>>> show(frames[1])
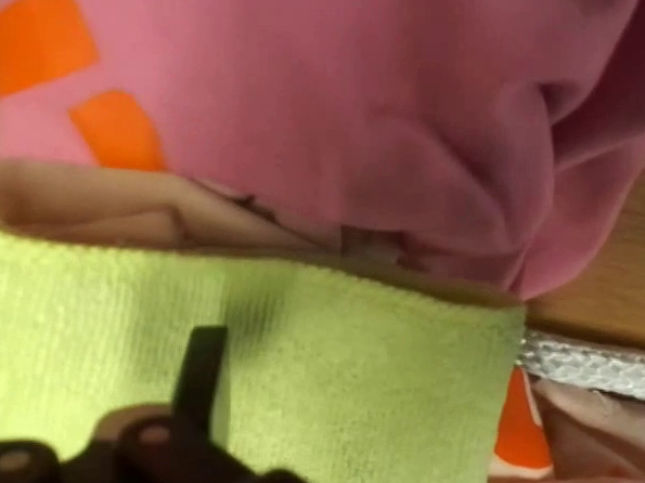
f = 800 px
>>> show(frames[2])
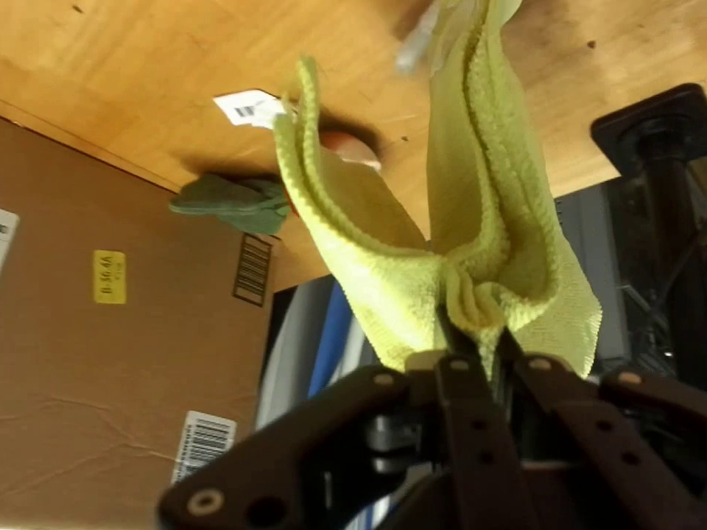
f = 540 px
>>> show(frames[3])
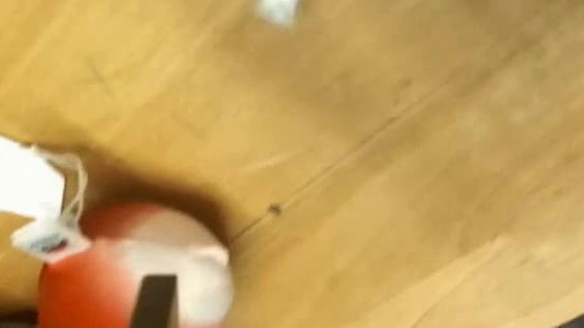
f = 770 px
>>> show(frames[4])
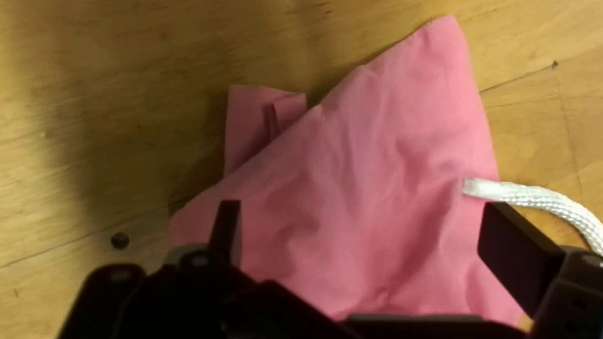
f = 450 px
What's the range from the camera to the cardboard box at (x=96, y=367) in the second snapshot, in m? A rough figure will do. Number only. 0.45
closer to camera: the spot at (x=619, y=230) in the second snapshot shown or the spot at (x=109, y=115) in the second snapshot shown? spot at (x=109, y=115) in the second snapshot shown
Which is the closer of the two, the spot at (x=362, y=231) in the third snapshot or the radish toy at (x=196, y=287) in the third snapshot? radish toy at (x=196, y=287) in the third snapshot
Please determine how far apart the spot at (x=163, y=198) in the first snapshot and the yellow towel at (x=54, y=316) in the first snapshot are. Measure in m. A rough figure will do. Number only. 0.03
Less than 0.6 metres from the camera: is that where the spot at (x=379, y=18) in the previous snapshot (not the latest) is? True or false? True
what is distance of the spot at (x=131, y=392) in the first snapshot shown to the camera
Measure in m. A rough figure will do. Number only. 0.17
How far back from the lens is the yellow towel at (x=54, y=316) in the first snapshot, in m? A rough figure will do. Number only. 0.16
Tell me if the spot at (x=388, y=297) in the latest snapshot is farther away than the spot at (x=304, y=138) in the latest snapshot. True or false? True
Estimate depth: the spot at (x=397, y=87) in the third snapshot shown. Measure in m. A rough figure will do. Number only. 0.29
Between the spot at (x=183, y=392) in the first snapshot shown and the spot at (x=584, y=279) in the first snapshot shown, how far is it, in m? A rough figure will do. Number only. 0.13
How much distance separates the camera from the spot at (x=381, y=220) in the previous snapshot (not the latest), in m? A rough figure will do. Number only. 0.33
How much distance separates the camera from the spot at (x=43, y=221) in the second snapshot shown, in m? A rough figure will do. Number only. 0.46
